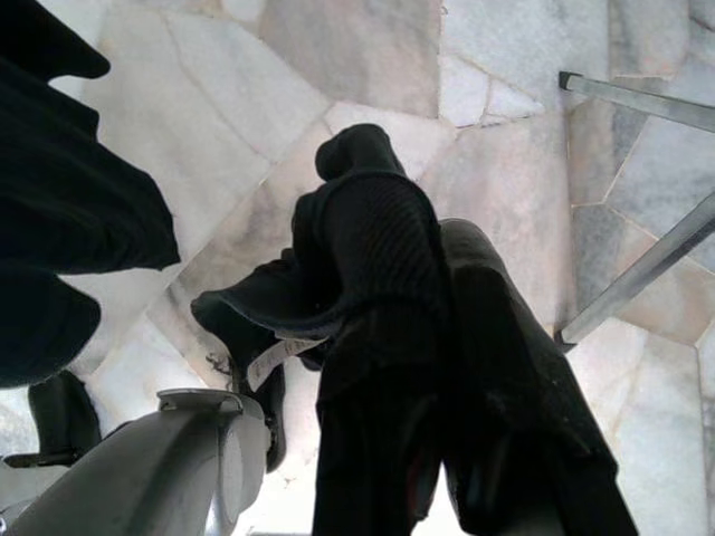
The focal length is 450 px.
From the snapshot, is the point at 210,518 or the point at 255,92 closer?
the point at 210,518

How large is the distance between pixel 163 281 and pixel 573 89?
2.155 ft

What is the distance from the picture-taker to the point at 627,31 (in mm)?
690

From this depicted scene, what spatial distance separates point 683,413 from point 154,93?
2.995ft

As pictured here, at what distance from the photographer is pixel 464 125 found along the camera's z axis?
2.181 ft

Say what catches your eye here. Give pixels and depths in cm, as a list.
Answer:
- marble floor [335, 66]: 65.5 cm

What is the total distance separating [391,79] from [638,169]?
0.399 meters

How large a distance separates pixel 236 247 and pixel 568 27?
59.8cm

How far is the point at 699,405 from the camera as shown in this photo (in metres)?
0.678

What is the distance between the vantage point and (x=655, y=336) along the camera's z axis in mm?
672

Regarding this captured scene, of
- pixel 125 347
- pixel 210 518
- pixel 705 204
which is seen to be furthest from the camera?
pixel 125 347

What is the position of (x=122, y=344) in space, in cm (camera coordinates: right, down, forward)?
(-32.1, 11.0, 60.8)

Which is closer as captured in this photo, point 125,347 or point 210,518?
point 210,518

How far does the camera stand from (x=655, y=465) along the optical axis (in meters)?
0.670

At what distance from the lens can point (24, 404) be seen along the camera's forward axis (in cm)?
59.0

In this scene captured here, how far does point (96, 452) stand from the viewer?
23.9cm

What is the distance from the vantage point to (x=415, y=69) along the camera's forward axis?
66.2cm

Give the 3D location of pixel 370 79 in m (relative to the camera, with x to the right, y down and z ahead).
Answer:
(0.017, -0.269, 0.657)
